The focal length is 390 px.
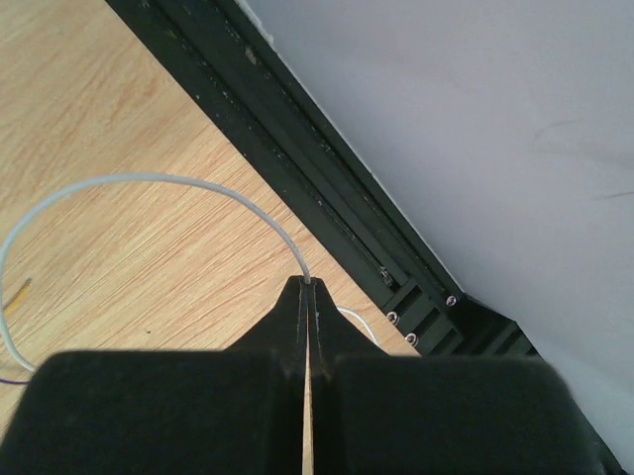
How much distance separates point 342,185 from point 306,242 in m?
0.068

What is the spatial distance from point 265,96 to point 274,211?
9.2 cm

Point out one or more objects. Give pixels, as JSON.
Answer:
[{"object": "thin white strand", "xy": [149, 178]}]

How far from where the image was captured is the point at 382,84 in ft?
0.707

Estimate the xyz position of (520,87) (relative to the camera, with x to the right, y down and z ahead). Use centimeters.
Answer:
(7.6, -5.7, 14.5)

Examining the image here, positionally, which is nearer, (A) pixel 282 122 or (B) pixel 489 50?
(B) pixel 489 50

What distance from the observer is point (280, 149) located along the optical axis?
28.2 centimetres

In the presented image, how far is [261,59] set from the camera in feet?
0.944

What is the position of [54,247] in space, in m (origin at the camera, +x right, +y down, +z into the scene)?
(-0.153, 0.005, 0.223)

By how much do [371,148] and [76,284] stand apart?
218 millimetres

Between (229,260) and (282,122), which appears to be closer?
(229,260)

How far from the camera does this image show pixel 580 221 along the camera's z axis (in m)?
0.175

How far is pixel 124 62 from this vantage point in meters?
0.219

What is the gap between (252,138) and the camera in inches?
10.69

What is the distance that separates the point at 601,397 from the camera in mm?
317

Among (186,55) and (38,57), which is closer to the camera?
(38,57)

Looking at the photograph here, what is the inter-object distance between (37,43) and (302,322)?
0.221 m

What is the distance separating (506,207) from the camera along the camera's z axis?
21.3cm
